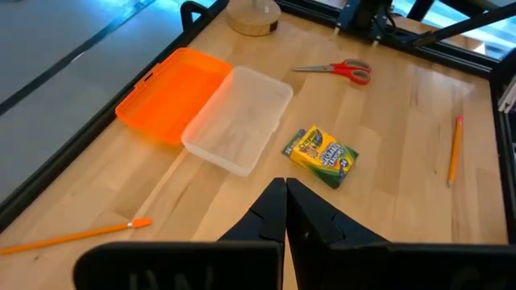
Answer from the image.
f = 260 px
1. If I'm looking through this camera, how far away is the orange pencil @ <139, 222> (centimeters)? Answer in JSON.
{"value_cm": 38.6}
2. Check the length of the yellow-green crayon box. I need it in centimeters. Answer in JSON.
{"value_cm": 11.8}
3. Depth of the red-handled scissors from the viewer (centimeters)? Answer in JSON.
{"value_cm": 62.0}
